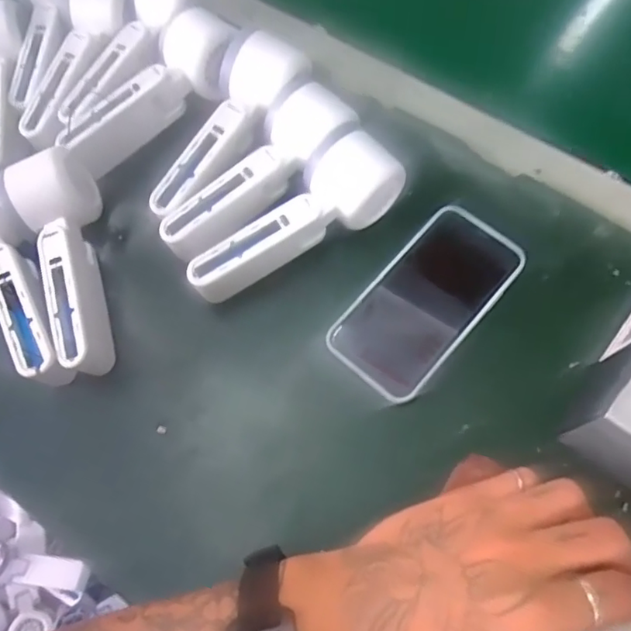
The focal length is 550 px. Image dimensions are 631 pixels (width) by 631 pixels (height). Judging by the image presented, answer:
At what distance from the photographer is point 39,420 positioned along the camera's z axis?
1.225 feet

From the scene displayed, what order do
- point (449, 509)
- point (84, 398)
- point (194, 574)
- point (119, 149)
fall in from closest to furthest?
point (449, 509)
point (194, 574)
point (84, 398)
point (119, 149)

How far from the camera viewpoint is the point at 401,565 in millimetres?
265

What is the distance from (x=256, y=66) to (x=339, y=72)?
8.4 cm

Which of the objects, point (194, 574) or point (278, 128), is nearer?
point (194, 574)

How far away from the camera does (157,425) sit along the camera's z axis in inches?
14.58

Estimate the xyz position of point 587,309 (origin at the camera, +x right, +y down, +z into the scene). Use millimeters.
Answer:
(193, -4, 393)

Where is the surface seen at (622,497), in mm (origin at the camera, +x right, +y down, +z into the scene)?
(190, 113, 342)

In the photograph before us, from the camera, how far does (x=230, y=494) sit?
0.35 meters

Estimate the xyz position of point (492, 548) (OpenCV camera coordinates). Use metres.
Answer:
(0.082, 0.108, 0.255)

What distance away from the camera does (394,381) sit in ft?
1.22

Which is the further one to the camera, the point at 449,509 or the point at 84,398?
the point at 84,398

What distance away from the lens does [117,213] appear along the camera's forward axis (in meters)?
0.42

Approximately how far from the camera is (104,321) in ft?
1.24

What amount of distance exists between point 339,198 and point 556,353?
18.3 centimetres

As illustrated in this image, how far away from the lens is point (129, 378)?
1.275 feet

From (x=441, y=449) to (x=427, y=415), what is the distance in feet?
0.08

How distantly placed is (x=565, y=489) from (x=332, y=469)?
14.3cm

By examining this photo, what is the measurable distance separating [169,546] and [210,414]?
0.09 metres

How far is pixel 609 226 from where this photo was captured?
402 mm

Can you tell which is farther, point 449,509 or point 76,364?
point 76,364

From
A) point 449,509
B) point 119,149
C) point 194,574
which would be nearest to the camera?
point 449,509

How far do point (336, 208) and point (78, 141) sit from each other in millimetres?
195
